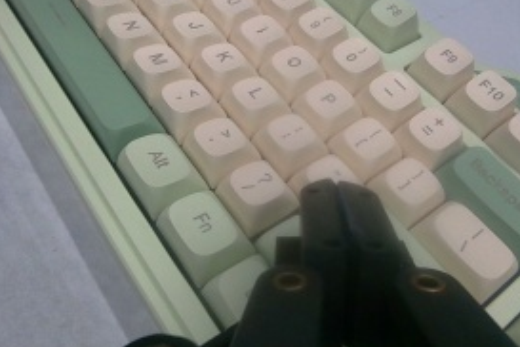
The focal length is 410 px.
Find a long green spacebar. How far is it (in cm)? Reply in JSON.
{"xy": [117, 115], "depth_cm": 11.9}
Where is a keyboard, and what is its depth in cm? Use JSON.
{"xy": [221, 88], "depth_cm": 13.1}
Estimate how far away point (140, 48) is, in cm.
13.4
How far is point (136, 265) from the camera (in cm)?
10.6
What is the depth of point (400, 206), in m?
0.12
